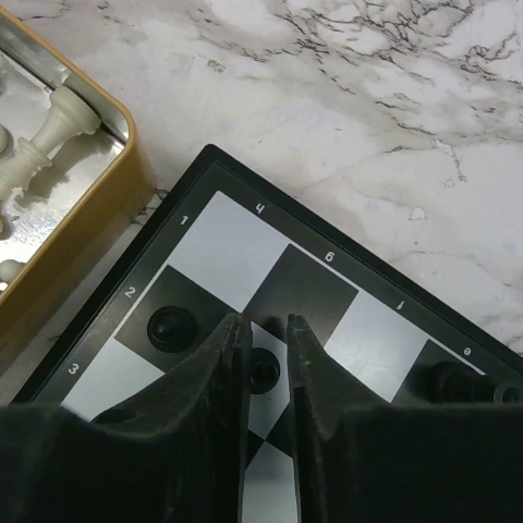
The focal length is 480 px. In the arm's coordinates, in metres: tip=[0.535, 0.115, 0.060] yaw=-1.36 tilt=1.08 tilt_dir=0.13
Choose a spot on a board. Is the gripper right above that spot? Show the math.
Board: at (232, 251)
Where the gripper would land: (262, 328)
Error right in the picture ≈ -0.011 m
Error up in the picture ≈ 0.028 m
Picture right, in the arm's axes = (cos(yaw), sin(yaw)) = (cos(-1.36), sin(-1.36)) = (0.209, -0.978)
Picture up, in the arm's axes = (-sin(yaw), cos(yaw)) = (0.978, 0.209)
Move = error right · picture right + error up · picture up = -0.011 · (0.209, -0.978) + 0.028 · (0.978, 0.209) = (0.025, 0.017) m
Goal = tip + move = (0.535, 0.115) + (0.025, 0.017) = (0.560, 0.132) m
Length of the move = √(0.025² + 0.017²) = 0.030 m
Lined up (within 0.02 m)? 0.030 ≥ 0.02, so no
